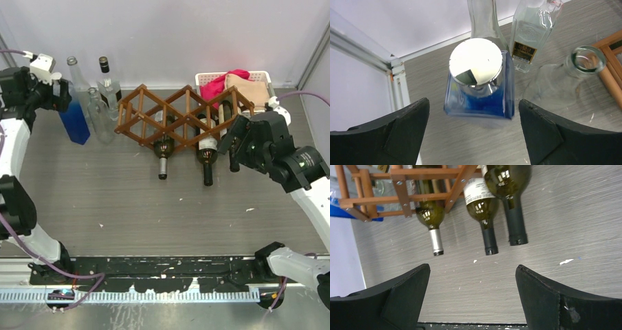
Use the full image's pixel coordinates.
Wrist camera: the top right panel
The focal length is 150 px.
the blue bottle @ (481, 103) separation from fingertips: 0.8 cm.
